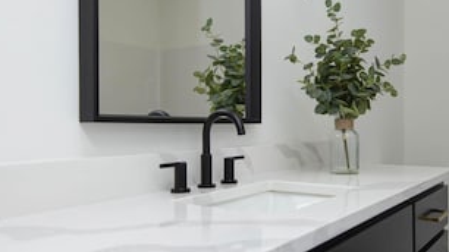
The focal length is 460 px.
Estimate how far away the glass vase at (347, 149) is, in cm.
163.8
